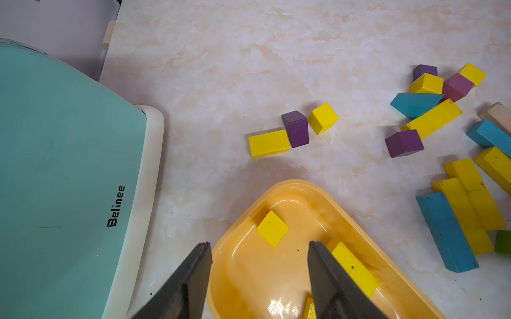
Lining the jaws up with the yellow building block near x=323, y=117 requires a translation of 9.9cm right and 1.1cm up.
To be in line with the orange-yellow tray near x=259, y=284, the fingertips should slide 0.3cm right.
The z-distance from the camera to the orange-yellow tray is 23.0cm.
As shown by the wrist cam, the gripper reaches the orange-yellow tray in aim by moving down.
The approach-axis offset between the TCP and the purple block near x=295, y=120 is 19.7cm.
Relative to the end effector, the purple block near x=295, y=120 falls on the right.
